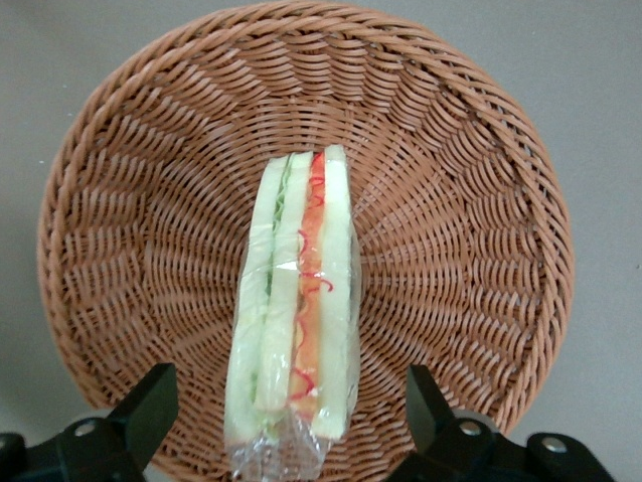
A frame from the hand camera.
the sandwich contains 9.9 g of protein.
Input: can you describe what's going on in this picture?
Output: a wrapped sandwich with white bread and green and orange-red fillings lies in a round woven basket, seen from above. the basket is on a plain grey surface. two black gripper fingers poke in at the bottom corners.
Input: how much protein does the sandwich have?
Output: the sandwich has 9.9 g of protein.
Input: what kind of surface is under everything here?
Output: it's a plain, smooth grey surface.
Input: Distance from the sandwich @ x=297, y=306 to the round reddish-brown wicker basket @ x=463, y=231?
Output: approx. 132 mm
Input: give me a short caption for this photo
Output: wrapped sandwich in a wicker basket
